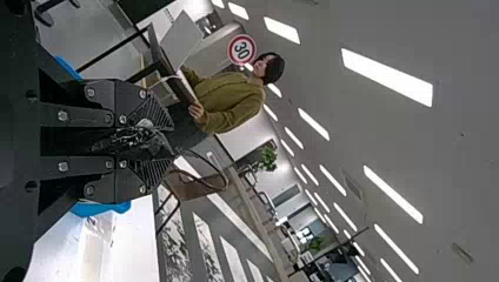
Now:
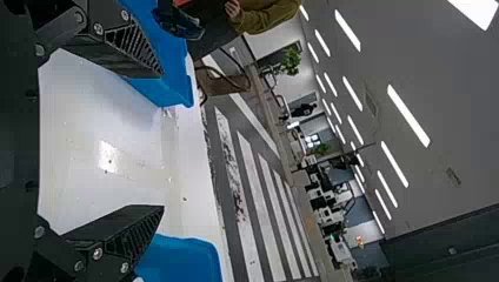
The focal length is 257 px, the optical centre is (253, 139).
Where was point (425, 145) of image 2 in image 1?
[419, 221]
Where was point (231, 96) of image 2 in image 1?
[209, 199]
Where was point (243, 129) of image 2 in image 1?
[226, 234]
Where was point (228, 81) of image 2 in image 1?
[202, 182]
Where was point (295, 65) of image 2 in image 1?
[273, 160]
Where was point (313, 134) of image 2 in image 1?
[304, 228]
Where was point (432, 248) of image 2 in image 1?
out of view
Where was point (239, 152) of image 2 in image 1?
[224, 261]
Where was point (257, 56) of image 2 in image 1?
[235, 158]
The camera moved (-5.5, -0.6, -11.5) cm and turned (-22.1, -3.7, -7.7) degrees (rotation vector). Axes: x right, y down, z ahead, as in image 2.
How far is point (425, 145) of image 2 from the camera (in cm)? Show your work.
Match in image 1: (419, 221)
Lens distortion: small
Corrected for the turn = (419, 221) rotated by (22.1, 3.7, 7.7) degrees = (426, 143)
Disparity in y = 143 - 145 = -2 px, too small to triangulate
Estimated depth ~ 413.2 cm
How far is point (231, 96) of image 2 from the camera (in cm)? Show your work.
Match in image 1: (209, 199)
Lens distortion: small
Corrected for the turn = (209, 199) rotated by (22.1, 3.7, 7.7) degrees = (226, 93)
Disparity in x = 226 - 231 = -5 px, too small to triangulate
Estimated depth ~ 480.7 cm
